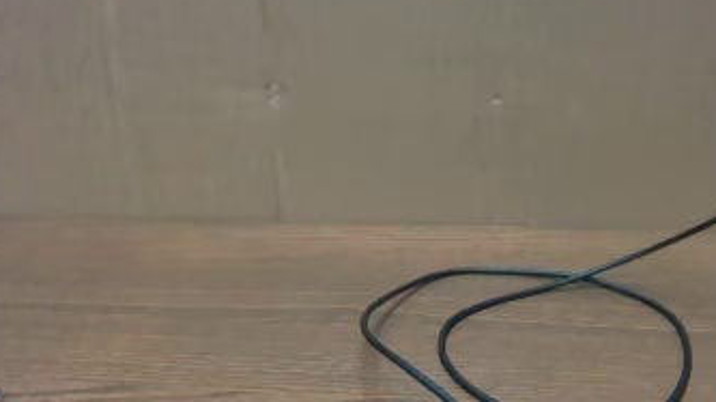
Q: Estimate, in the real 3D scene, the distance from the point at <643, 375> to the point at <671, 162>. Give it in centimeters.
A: 24.2cm.
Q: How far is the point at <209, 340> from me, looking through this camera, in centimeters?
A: 47.0cm.
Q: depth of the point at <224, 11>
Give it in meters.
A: 0.599m.
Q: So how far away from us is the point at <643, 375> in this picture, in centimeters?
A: 41.0cm.
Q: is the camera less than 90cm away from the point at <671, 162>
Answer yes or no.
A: Yes.
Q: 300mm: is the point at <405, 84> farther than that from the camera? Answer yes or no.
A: Yes.
